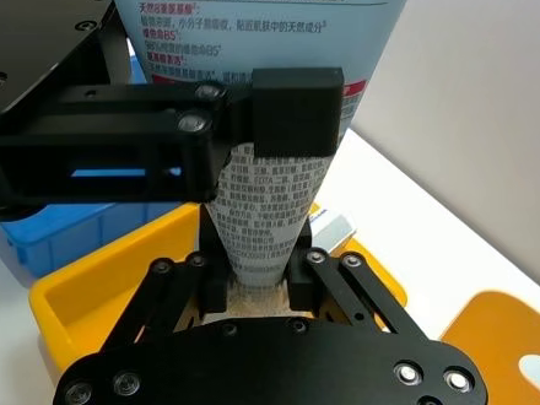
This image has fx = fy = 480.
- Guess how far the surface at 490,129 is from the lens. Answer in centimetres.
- 51.8 centimetres
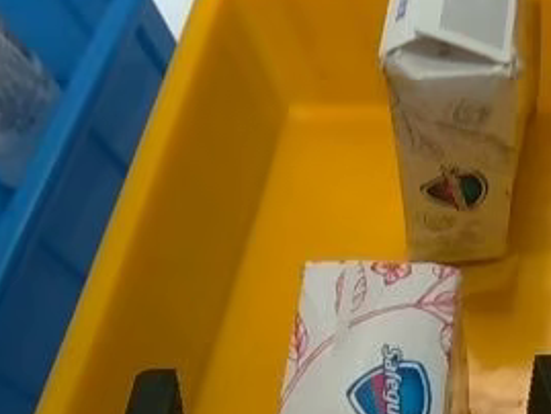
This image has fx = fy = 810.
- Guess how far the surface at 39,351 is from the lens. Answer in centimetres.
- 27.9 centimetres
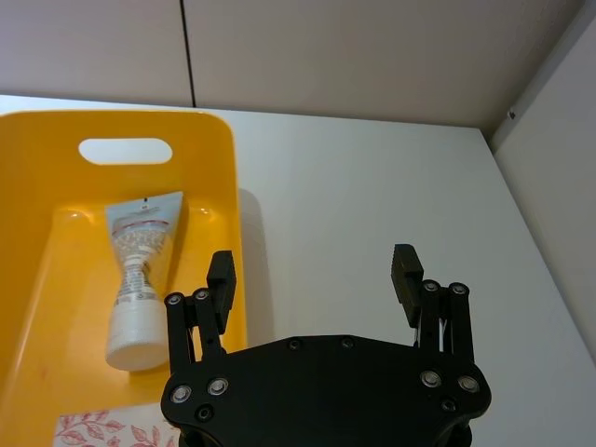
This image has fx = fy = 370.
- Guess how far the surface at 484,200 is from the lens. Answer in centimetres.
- 48.7 centimetres
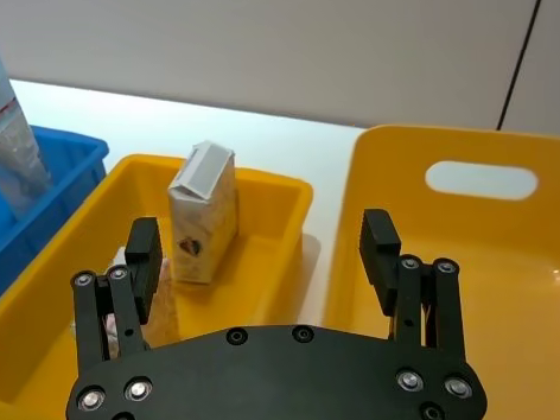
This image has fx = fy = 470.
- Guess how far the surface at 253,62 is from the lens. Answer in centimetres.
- 56.5 centimetres
